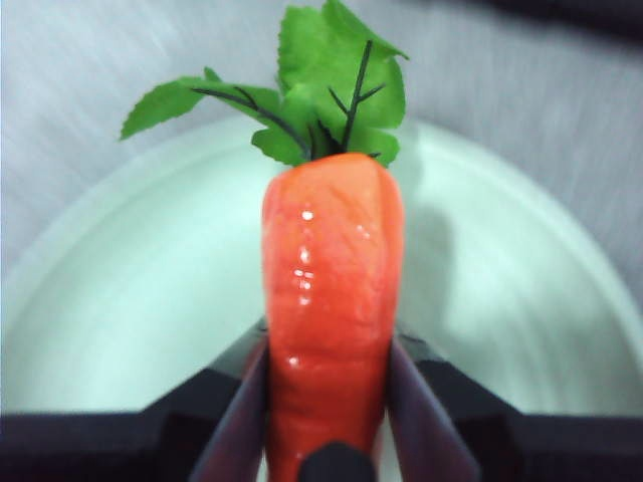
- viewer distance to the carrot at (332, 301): 4 inches
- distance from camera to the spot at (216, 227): 7 inches
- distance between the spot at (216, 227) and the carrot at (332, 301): 4 inches
